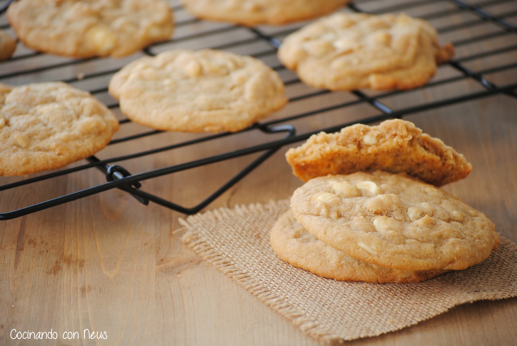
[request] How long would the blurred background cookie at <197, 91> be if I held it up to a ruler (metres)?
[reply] about 0.086 metres
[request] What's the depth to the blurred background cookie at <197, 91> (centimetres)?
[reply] about 37.0 centimetres
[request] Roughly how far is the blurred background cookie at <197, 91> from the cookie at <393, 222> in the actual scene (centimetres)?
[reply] about 13.0 centimetres
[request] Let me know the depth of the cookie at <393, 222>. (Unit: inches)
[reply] about 11.3 inches
